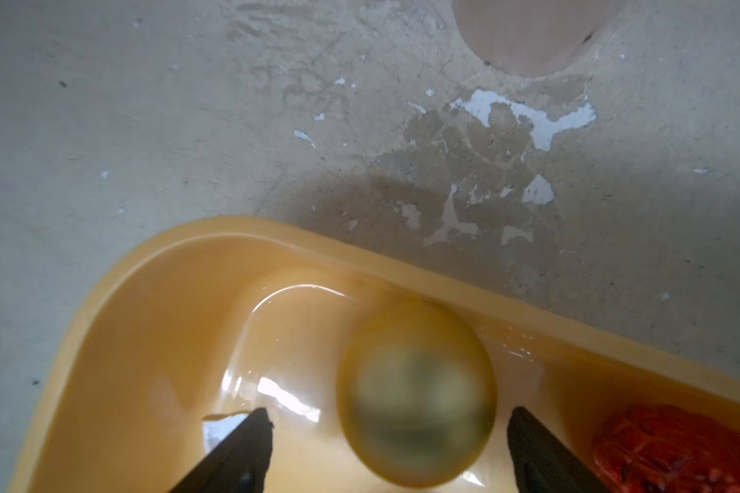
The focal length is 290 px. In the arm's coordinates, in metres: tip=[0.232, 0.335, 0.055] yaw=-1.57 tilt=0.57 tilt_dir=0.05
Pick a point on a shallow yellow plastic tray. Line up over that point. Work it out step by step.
Shallow yellow plastic tray: at (109, 293)
Where the gripper would land: (390, 426)
Offset right in the picture ≈ -0.076 m
Offset up in the picture ≈ 0.040 m
Picture right, in the arm's axes = (cos(yaw), sin(yaw)) = (cos(-1.57), sin(-1.57)) = (0.001, -1.000)
Picture up, in the arm's axes = (-sin(yaw), cos(yaw)) = (1.000, 0.001)
Move = offset right × picture right + offset up × picture up = -0.076 × (0.001, -1.000) + 0.040 × (1.000, 0.001) = (0.040, 0.076) m
Goal = tip + move = (0.232, 0.335) + (0.040, 0.076) = (0.272, 0.411) m
Length of the move = √(0.040² + 0.076²) = 0.086 m
Lined up before moving (within 0.02 m)? 0.086 ≥ 0.02, so no
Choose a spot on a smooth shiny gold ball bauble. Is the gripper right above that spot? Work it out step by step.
Smooth shiny gold ball bauble: at (417, 392)
Where the gripper would land: (390, 426)
Offset right in the picture ≈ 0.008 m
Offset up in the picture ≈ 0.012 m
Picture right, in the arm's axes = (cos(yaw), sin(yaw)) = (cos(-1.57), sin(-1.57)) = (0.001, -1.000)
Picture up, in the arm's axes = (-sin(yaw), cos(yaw)) = (1.000, 0.001)
Move = offset right × picture right + offset up × picture up = 0.008 × (0.001, -1.000) + 0.012 × (1.000, 0.001) = (0.012, -0.008) m
Goal = tip + move = (0.232, 0.335) + (0.012, -0.008) = (0.244, 0.327) m
Length of the move = √(0.012² + (-0.008)²) = 0.014 m
Lined up (within 0.02 m)? 0.014 < 0.02, so yes
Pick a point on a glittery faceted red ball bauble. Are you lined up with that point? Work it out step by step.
Glittery faceted red ball bauble: at (676, 460)
Where the gripper would land: (390, 426)
Offset right in the picture ≈ 0.092 m
Offset up in the picture ≈ -0.009 m
Picture right, in the arm's axes = (cos(yaw), sin(yaw)) = (cos(-1.57), sin(-1.57)) = (0.001, -1.000)
Picture up, in the arm's axes = (-sin(yaw), cos(yaw)) = (1.000, 0.001)
Move = offset right × picture right + offset up × picture up = 0.092 × (0.001, -1.000) + (-0.009) × (1.000, 0.001) = (-0.009, -0.092) m
Goal = tip + move = (0.232, 0.335) + (-0.009, -0.092) = (0.223, 0.243) m
Length of the move = √((-0.009)² + (-0.092)²) = 0.092 m
Lined up (within 0.02 m)? 0.092 ≥ 0.02, so no
